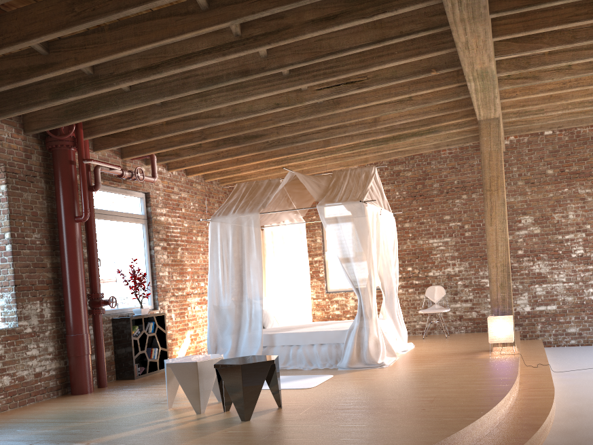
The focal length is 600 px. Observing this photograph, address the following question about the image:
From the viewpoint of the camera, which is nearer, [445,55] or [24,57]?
[24,57]

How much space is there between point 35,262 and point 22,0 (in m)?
3.20

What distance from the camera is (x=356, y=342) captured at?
746 cm

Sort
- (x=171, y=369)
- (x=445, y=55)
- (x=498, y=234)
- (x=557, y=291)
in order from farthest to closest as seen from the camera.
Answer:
(x=557, y=291) > (x=498, y=234) > (x=445, y=55) > (x=171, y=369)

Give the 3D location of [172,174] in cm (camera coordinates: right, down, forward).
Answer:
(-203, -76, 1013)

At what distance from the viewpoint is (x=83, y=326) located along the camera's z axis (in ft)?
23.8

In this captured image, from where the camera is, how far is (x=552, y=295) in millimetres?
9959

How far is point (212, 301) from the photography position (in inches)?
323

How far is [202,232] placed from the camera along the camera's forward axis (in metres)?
10.8

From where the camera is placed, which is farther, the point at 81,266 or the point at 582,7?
the point at 81,266

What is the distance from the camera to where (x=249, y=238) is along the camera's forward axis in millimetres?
8153

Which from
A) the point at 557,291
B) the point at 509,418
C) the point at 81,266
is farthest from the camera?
the point at 557,291

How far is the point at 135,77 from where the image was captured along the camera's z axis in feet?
19.9

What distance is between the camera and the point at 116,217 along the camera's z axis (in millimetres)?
8738

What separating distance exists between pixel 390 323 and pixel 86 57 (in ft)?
18.7

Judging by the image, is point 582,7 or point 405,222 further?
point 405,222

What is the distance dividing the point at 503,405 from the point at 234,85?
14.7 ft

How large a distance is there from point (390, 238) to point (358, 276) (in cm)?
145

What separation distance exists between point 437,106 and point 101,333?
17.8ft

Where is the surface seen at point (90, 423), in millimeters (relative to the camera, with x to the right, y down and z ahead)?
(-1877, 1838, 5438)

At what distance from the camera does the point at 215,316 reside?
8.19 m

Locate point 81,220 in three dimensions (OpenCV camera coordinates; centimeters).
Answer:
(-255, -1, 736)

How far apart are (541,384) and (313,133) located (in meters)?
4.87
